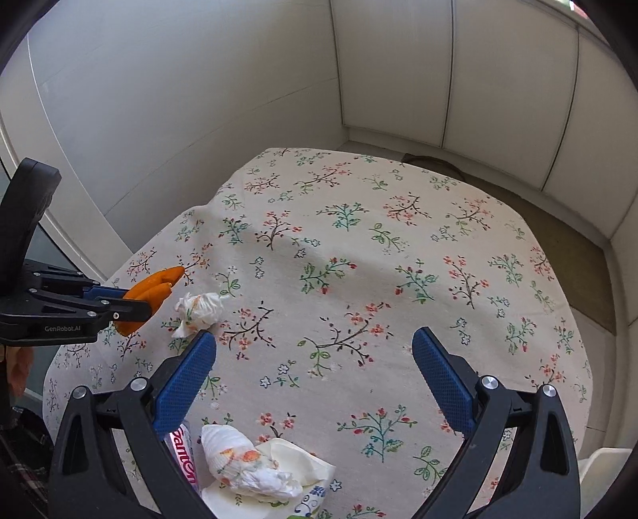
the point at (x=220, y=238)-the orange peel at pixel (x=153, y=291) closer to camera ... the orange peel at pixel (x=153, y=291)
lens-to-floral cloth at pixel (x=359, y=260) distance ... 23.0 cm
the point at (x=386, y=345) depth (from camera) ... 18.9 cm
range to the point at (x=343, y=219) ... 26.9 cm
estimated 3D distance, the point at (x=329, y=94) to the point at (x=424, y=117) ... 34.4 cm
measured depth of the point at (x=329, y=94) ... 72.1 cm
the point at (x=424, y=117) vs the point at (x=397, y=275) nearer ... the point at (x=397, y=275)
